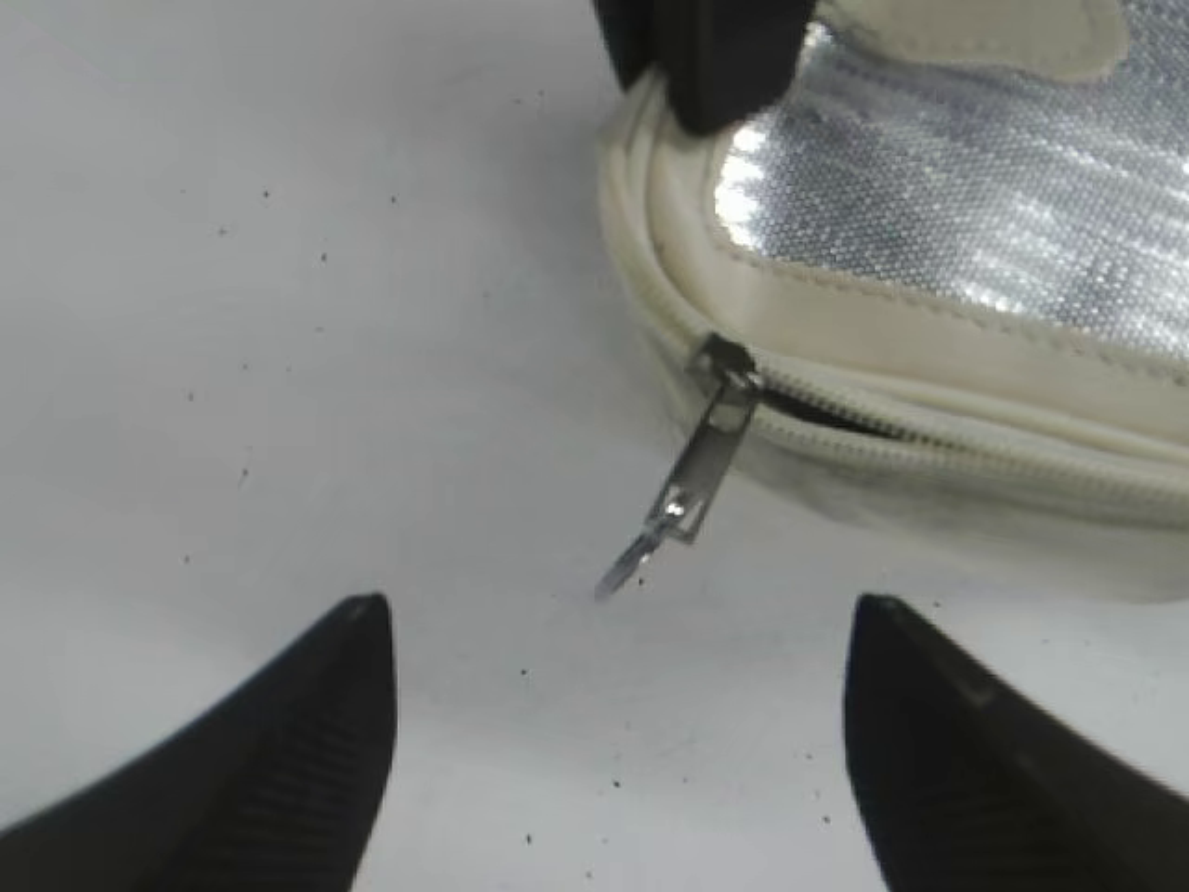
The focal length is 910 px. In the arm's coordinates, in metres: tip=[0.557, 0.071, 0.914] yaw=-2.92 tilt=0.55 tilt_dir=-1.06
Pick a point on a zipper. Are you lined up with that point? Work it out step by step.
Zipper: at (929, 433)
Where the gripper would land: (692, 606)
Gap right in the image ≈ 0.044 m
Gap up in the image ≈ 0.030 m
Image right, in the arm's axes = (cos(yaw), sin(yaw)) = (cos(-2.92), sin(-2.92)) = (-0.976, -0.220)
Image up, in the arm's axes = (-sin(yaw), cos(yaw)) = (0.220, -0.976)
Move = gap right × image right + gap up × image up = 0.044 × (-0.976, -0.220) + 0.030 × (0.220, -0.976) = (-0.036, -0.039) m
Goal = tip + move = (0.557, 0.071) + (-0.036, -0.039) = (0.521, 0.032) m
Distance to move = √((-0.036)² + (-0.039)²) = 0.053 m
Lined up (within 0.02 m)? 0.053 ≥ 0.02, so no
